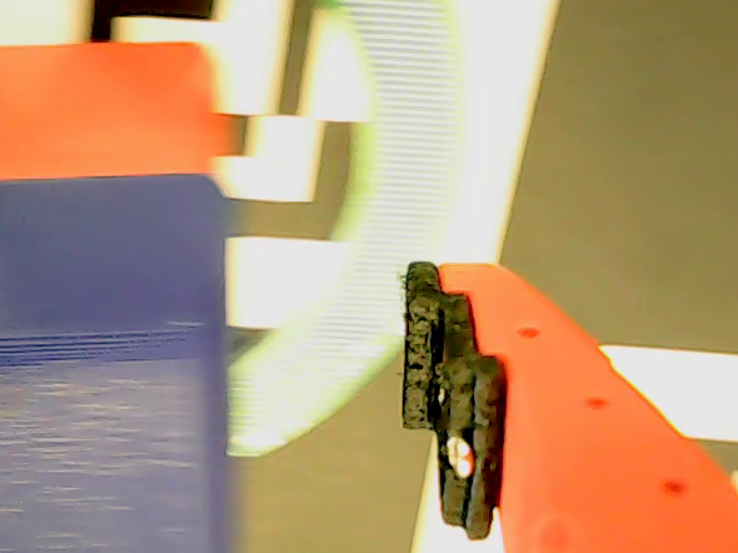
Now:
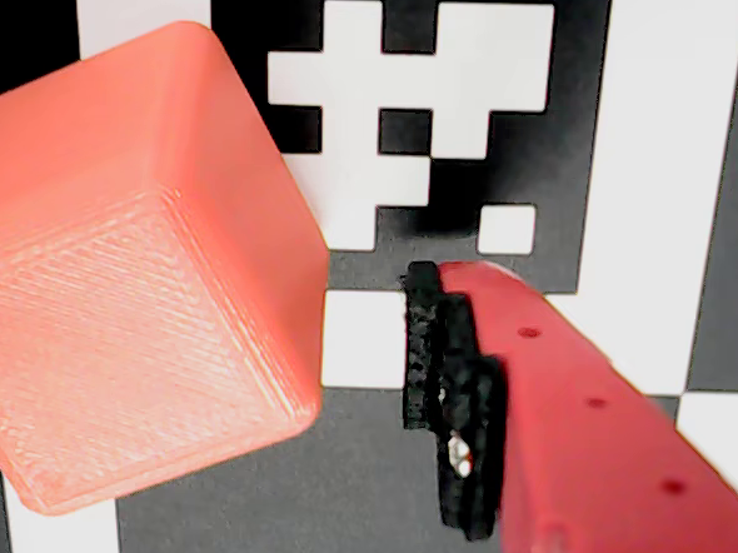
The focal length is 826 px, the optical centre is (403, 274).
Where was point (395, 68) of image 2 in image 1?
out of view
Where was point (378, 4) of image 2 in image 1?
out of view
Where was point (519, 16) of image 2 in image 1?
out of view
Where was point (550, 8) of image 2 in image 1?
out of view
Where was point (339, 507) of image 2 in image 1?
out of view
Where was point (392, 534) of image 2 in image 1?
out of view
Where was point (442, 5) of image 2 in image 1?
out of view
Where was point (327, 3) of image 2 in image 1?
out of view
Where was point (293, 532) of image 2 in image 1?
out of view
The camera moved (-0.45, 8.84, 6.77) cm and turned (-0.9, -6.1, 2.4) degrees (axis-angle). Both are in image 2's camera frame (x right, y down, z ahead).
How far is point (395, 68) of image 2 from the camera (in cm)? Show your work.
In image 1: out of view, so can't triangulate
Depth by eye: about 8.0 cm
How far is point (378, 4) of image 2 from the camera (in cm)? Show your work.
In image 1: out of view, so can't triangulate
Depth by eye: about 7.8 cm
